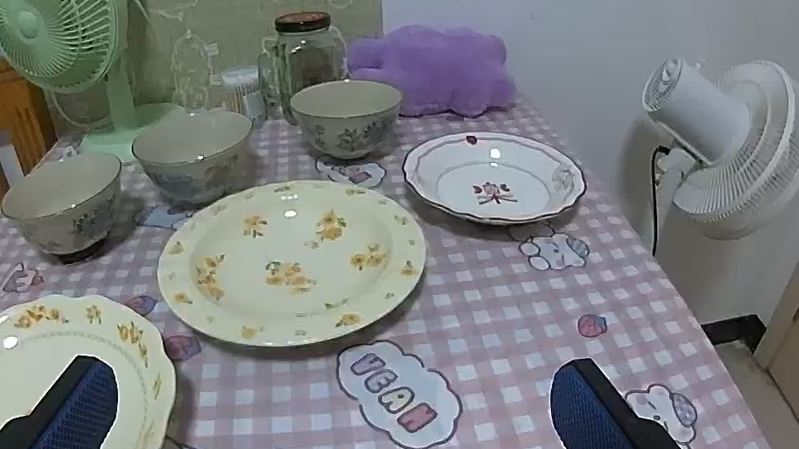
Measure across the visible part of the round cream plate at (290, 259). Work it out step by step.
Actual span ≈ 20.5 cm
Opposite edges: (157, 284), (427, 244)
Span in pixels = √((427 − 157)² + (284 − 244)²) = 273 px
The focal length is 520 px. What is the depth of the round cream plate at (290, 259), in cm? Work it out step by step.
Distance from the camera = focal length × actual span / span in pixels = 520 × 20.5 / 273 = 39.0 cm
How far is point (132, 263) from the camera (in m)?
0.450
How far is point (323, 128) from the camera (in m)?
0.532
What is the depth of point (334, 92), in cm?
61.2
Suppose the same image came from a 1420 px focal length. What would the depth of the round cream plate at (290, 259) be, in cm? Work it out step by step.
Distance from the camera = focal length × actual span / span in pixels = 1420 × 20.5 / 273 = 106.6 cm
